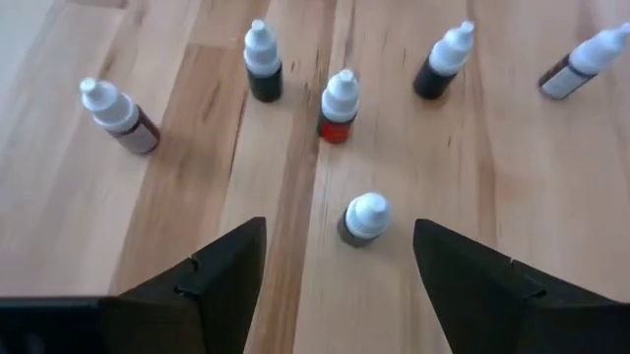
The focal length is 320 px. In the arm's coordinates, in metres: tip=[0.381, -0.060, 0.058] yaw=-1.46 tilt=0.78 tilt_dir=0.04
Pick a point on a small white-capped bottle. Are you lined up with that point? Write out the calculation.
Small white-capped bottle: at (364, 218)
Spot straight below the gripper: (331, 261)
Gap right in the picture ~ 0.008 m
Gap up in the picture ~ 0.010 m
Picture right, in the arm's axes = (cos(yaw), sin(yaw)) = (cos(-1.46), sin(-1.46)) = (0.111, -0.994)
Picture up, in the arm's axes = (-sin(yaw), cos(yaw)) = (0.994, 0.111)
Move = gap right * picture right + gap up * picture up = 0.008 * (0.111, -0.994) + 0.010 * (0.994, 0.111) = (0.011, -0.007) m
Target = tip + move = (0.381, -0.060) + (0.011, -0.007) = (0.392, -0.067) m
Distance to move = sqrt(0.011**2 + (-0.007)**2) = 0.013 m
Lined up (within 0.02 m)? 0.013 < 0.02, so yes
